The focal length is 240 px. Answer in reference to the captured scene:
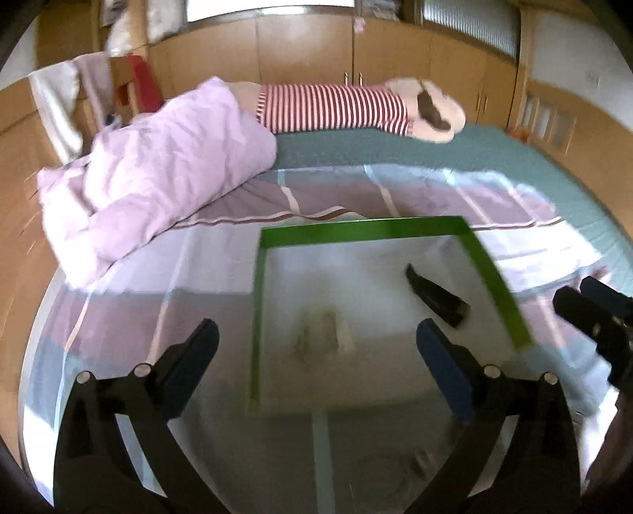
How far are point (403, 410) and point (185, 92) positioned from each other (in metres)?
1.17

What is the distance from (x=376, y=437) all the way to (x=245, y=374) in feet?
0.50

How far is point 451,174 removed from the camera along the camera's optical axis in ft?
1.64

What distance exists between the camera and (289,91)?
2.269 ft

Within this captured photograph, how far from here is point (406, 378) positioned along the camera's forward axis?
0.719 feet

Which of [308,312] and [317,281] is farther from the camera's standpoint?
[317,281]

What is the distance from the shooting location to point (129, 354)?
0.23 m

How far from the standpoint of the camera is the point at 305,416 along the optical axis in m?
0.20

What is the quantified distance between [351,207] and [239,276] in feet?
0.75

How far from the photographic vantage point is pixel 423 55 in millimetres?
750

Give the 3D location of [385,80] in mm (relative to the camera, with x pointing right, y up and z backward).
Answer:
(301, 745, -844)

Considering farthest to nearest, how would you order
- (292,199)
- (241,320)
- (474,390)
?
(292,199)
(241,320)
(474,390)

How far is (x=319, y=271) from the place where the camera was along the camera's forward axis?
0.32m

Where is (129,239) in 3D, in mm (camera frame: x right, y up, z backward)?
(-323, 19, -328)

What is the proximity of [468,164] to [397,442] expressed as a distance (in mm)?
718

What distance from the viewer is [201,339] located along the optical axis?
0.291 feet

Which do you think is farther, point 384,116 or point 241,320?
point 384,116
